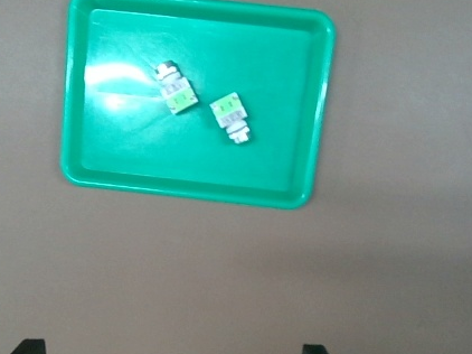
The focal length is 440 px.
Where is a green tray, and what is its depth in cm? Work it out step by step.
Pixel: (266, 54)
Edge pixels: (66, 85), (322, 111)
Size in the image = sqrt((322 - 66)^2 + (111 - 85)^2) = 257 px
True size ≈ 33.5 cm
Depth = focal length * true size / size in the image = 440 * 33.5 / 257 = 57.4 cm
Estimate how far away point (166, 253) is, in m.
0.626
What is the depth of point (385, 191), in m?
0.599
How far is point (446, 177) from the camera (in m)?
0.594
